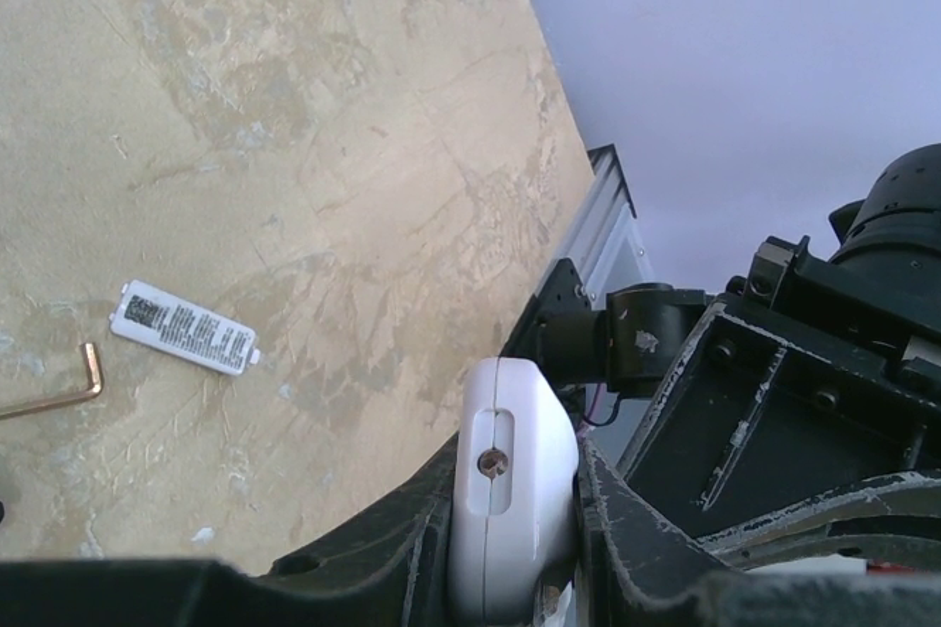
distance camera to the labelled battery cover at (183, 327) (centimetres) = 26.4
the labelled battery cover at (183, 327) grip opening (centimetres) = 2.4
